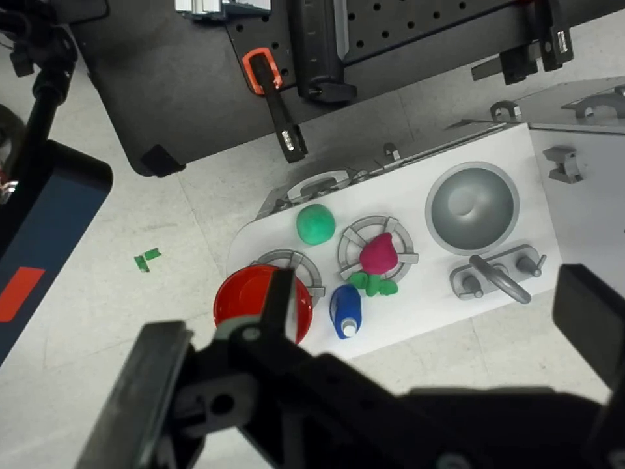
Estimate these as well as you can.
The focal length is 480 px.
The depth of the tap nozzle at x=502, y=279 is 72.6 cm.
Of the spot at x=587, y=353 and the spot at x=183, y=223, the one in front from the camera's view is the spot at x=587, y=353.
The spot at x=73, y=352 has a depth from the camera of 139.3 cm.
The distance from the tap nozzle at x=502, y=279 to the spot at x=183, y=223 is 86.5 cm.
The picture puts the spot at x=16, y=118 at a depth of 120.4 cm.
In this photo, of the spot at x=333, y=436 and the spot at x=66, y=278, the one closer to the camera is the spot at x=333, y=436.
